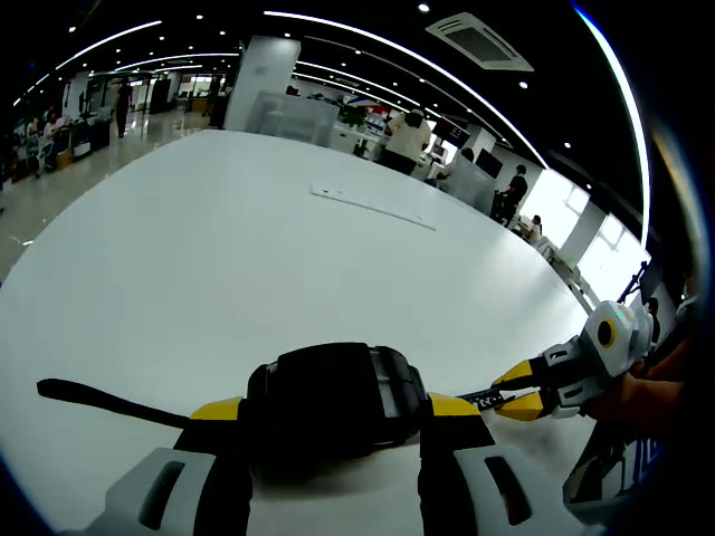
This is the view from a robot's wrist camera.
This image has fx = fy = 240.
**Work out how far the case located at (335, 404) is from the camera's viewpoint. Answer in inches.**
It's roughly 2.7 inches from the lens.

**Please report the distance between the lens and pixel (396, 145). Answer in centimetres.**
About 253.4 centimetres.

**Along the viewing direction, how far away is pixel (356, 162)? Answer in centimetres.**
80.4 centimetres or so.

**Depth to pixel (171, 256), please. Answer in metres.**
The depth is 0.197 metres.

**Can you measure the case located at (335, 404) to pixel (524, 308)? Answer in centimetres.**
51.9 centimetres or so.

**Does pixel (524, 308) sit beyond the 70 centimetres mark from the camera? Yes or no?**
No.

